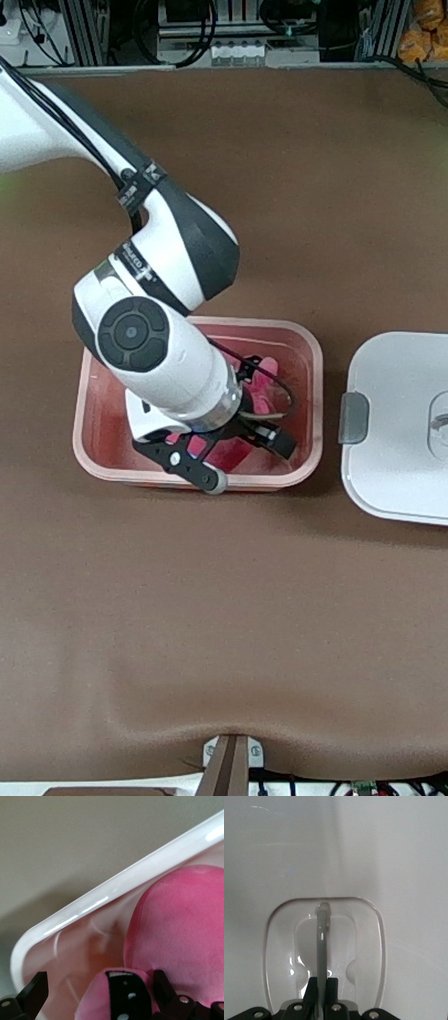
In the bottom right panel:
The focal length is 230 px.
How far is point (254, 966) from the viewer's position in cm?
19.5

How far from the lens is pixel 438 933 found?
0.216 meters

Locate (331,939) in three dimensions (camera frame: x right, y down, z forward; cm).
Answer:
(-0.4, 2.8, 19.6)

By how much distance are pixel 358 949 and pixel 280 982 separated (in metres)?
0.075

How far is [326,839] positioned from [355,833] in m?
0.025

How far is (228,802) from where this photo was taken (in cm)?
16.7

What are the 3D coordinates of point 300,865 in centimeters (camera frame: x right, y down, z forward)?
(-2.9, -3.5, 18.7)

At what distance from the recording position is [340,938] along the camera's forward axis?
198 millimetres

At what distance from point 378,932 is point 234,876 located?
0.432ft

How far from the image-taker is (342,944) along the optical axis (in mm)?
199

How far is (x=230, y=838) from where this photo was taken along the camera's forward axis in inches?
6.84

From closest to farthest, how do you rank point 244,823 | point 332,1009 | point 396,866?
point 332,1009
point 244,823
point 396,866

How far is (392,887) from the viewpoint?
0.203 m

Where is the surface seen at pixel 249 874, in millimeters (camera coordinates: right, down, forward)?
(-70, -26, 183)

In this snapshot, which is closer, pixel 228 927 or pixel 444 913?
pixel 228 927

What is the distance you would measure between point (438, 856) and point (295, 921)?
0.458 feet

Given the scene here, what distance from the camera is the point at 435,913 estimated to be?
0.698ft

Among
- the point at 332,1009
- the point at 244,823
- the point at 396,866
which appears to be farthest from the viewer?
the point at 396,866

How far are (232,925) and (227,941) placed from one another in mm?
14

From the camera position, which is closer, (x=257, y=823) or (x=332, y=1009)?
(x=332, y=1009)

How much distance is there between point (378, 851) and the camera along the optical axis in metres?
0.195

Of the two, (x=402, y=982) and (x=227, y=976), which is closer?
(x=227, y=976)

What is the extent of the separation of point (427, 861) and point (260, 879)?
146 mm
